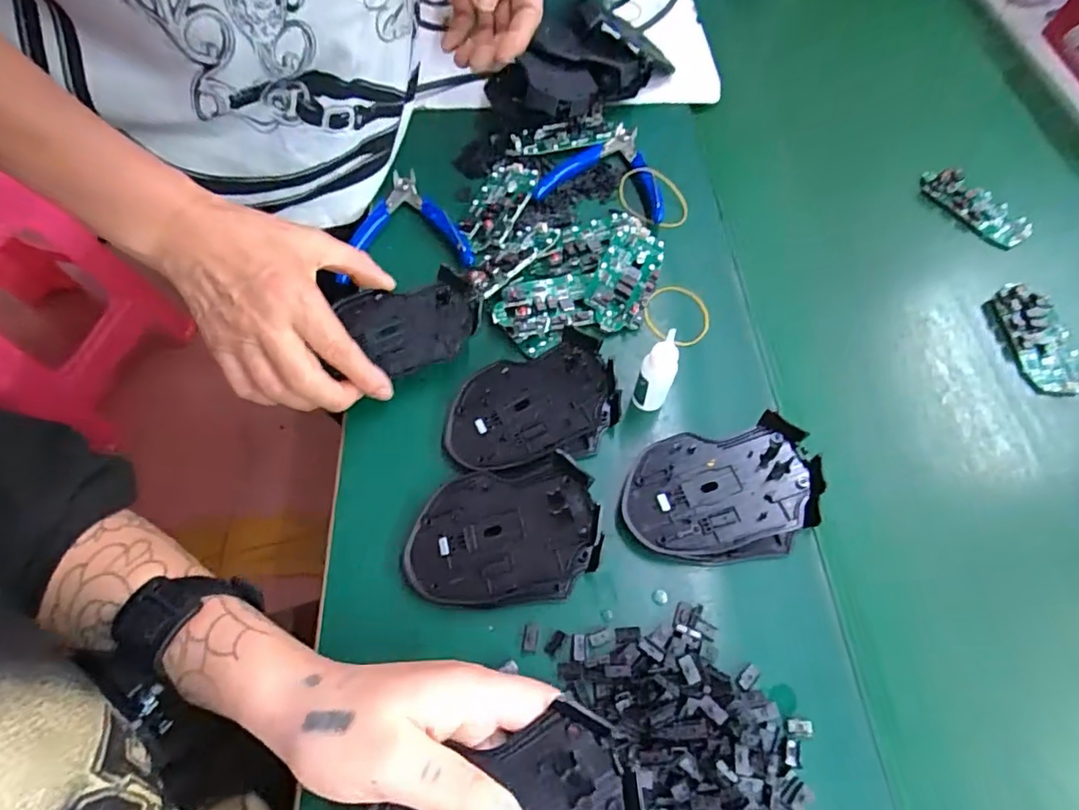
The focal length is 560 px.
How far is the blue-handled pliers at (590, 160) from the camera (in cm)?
48.3
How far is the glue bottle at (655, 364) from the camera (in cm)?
35.9
